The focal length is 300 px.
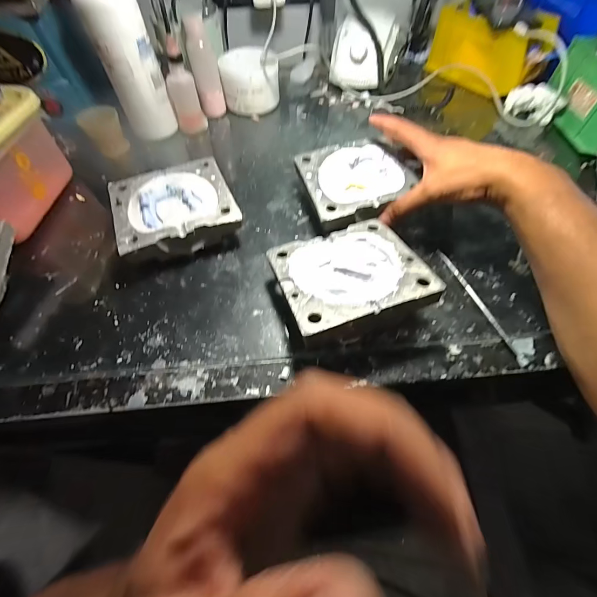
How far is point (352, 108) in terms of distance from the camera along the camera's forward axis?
1.690ft

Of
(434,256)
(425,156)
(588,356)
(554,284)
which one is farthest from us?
(434,256)

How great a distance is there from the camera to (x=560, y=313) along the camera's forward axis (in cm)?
24.5

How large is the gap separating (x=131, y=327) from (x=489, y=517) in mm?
1041

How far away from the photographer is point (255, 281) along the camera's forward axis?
334mm

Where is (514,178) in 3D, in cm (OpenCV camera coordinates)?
(18.3, -10.1, 25.9)

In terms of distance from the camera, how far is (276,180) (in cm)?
42.4

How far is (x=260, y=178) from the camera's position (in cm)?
42.9

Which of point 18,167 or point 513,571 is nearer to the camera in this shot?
point 18,167

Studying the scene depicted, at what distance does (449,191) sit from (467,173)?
0.02 m

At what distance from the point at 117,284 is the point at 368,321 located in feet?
0.89

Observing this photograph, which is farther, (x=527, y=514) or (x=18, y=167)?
(x=527, y=514)

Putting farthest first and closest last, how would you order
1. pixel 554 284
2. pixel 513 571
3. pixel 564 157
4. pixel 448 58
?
pixel 513 571 > pixel 448 58 > pixel 564 157 > pixel 554 284

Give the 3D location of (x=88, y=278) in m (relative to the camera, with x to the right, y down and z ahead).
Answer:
(-0.294, -0.028, 0.428)

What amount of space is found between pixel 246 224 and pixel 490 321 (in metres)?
0.29

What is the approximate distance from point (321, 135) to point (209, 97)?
7.24 inches

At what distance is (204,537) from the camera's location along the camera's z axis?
0.09 m

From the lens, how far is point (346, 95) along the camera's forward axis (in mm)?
526

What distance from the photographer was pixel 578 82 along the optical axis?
0.45 metres

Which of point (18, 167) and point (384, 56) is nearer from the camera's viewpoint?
point (18, 167)

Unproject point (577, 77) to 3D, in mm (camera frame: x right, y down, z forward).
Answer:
(413, -327, 452)

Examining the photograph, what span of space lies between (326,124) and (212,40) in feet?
0.65

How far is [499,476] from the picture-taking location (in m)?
0.84
